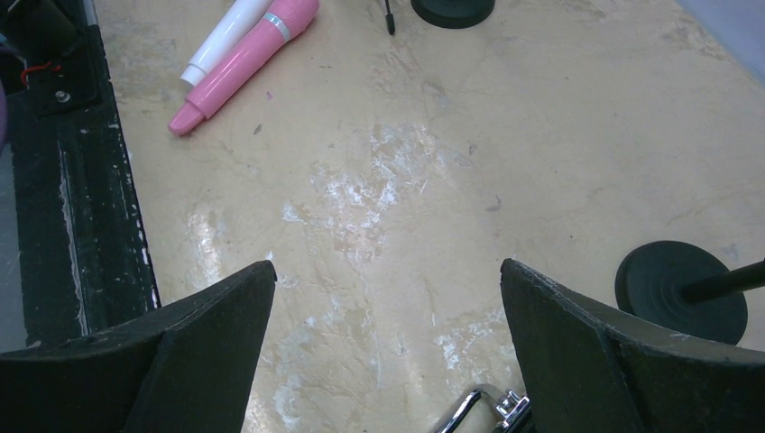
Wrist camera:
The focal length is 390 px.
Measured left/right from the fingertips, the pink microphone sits 16.7 centimetres to the left.
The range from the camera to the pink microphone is 43.4 centimetres.
